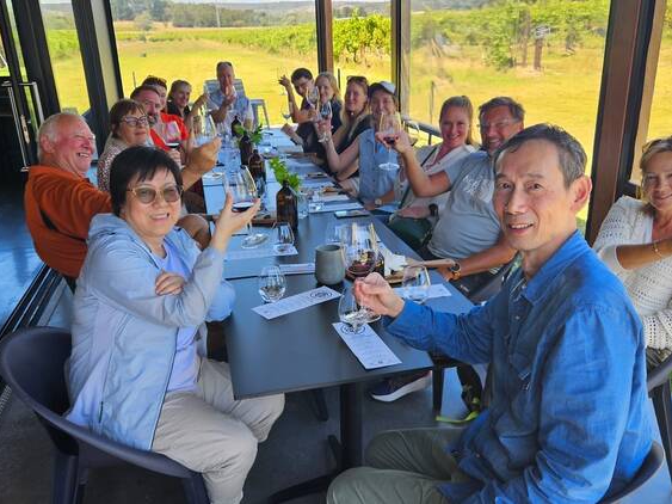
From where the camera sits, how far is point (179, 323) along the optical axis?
1726mm

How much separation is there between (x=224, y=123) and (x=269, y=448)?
405 centimetres

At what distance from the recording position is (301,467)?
241 cm

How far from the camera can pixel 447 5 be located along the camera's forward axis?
22.8 feet

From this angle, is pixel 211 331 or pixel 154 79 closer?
pixel 211 331

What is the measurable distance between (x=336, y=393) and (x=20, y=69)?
3.85m

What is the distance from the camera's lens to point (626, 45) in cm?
315

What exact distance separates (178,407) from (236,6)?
943 centimetres

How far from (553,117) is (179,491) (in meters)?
4.69

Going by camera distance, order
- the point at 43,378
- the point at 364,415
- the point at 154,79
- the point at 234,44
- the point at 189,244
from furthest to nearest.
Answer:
the point at 234,44, the point at 154,79, the point at 364,415, the point at 189,244, the point at 43,378

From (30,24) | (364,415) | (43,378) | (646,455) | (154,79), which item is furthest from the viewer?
(154,79)

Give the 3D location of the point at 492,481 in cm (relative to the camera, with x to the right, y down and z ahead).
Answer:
(35, 51, 126)

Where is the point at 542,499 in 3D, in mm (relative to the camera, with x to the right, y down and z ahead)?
(417, 500, 1140)

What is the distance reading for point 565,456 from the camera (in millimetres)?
1113

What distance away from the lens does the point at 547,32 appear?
17.9ft

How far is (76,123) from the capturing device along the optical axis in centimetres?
271

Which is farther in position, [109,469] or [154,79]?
[154,79]

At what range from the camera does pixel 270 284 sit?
2051 mm

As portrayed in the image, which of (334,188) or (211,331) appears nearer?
(211,331)

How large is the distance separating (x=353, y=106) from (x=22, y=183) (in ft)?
15.9

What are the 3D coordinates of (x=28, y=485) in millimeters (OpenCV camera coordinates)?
(-1265, 959, 2356)

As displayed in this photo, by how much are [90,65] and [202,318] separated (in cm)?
735

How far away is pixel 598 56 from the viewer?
427cm
